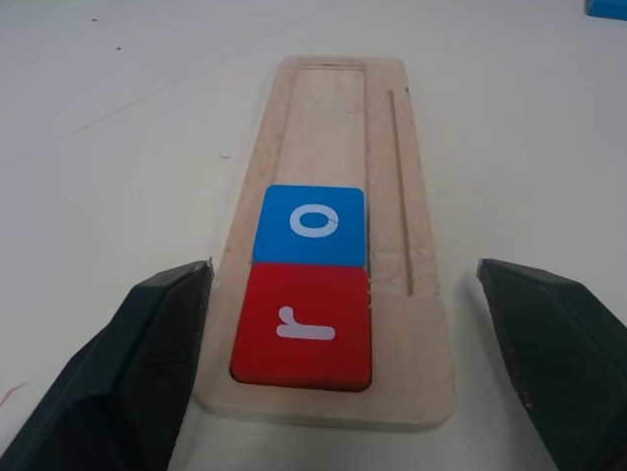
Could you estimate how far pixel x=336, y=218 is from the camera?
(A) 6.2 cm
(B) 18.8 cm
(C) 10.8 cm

C

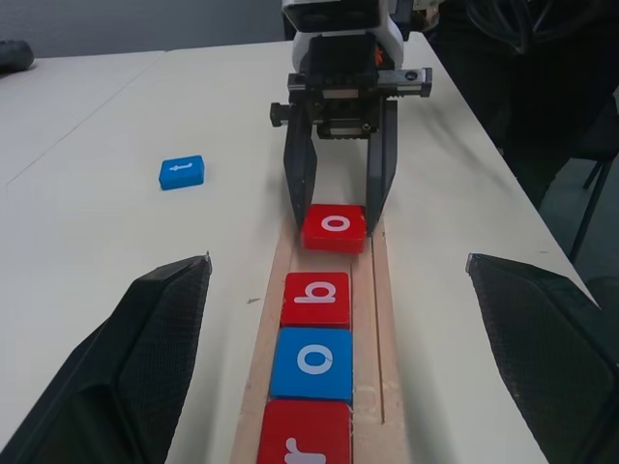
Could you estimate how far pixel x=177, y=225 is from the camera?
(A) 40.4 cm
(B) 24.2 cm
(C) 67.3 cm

B

